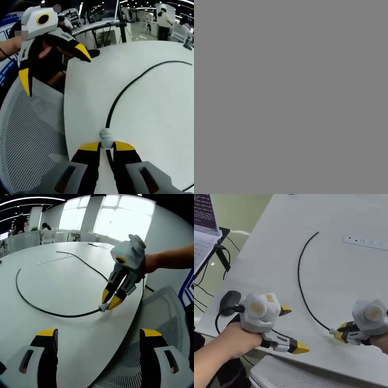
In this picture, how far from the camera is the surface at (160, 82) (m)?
0.203 m

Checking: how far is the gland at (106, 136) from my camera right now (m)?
0.115 m

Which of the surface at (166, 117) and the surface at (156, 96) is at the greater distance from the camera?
The surface at (156, 96)

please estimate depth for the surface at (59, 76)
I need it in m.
0.598 m

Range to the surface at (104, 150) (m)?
0.146 m

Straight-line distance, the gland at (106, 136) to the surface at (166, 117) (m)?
0.148 m

